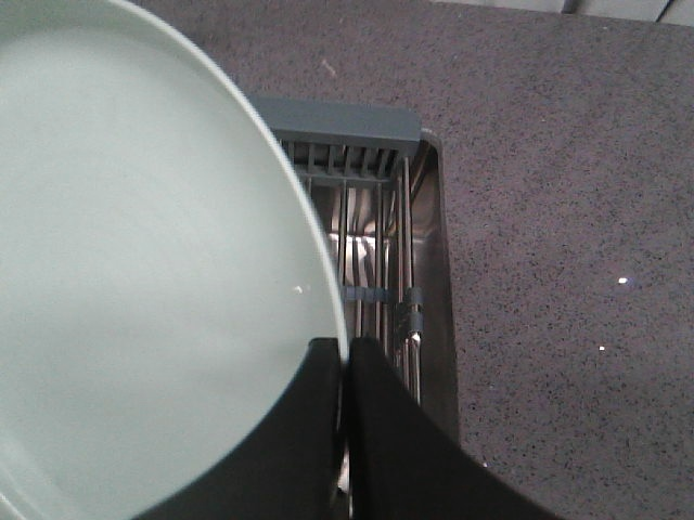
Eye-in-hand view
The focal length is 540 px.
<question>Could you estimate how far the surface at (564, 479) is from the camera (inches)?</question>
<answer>14.4 in.</answer>
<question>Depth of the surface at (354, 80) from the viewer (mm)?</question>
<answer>511 mm.</answer>
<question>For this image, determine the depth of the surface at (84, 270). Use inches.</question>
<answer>7.1 in.</answer>
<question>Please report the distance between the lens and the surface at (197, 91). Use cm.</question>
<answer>15.3 cm.</answer>
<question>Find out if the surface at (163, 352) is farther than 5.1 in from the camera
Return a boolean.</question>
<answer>True</answer>
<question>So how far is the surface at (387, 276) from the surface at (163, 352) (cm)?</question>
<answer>32.4 cm.</answer>
